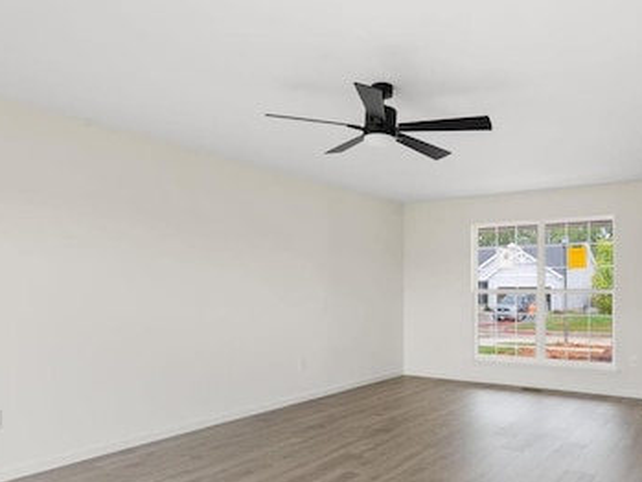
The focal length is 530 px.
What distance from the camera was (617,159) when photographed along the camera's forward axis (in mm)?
4850

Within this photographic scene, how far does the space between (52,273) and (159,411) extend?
56.2 inches

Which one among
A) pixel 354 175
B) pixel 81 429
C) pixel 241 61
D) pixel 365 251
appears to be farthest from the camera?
pixel 365 251

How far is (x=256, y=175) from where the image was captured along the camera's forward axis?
18.8ft

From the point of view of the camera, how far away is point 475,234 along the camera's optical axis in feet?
23.4

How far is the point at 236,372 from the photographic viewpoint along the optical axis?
534cm

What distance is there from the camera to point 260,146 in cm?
492

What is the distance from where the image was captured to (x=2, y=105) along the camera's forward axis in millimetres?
4037

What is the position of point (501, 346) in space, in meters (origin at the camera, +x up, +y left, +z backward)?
(-1.43, -2.44, -6.84)

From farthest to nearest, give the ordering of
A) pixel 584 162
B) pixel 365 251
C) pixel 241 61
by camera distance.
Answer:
pixel 365 251, pixel 584 162, pixel 241 61

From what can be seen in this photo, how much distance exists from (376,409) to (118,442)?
2.43 meters

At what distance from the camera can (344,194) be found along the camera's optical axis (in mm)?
6757

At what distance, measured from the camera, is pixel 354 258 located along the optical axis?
6826mm

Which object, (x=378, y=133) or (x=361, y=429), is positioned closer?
(x=378, y=133)

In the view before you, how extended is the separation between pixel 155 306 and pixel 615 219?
5.06 metres

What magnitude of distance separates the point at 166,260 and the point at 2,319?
1.29 m

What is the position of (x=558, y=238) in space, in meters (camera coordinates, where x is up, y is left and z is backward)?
(0.04, -3.03, -6.46)

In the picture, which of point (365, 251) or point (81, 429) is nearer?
point (81, 429)

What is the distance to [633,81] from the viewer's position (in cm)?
311

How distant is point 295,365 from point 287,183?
2.01 m

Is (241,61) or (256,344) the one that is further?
(256,344)

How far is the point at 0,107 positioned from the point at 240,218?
2.10 m

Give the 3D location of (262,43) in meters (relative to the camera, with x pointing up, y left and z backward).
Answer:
(1.01, 0.28, -2.94)
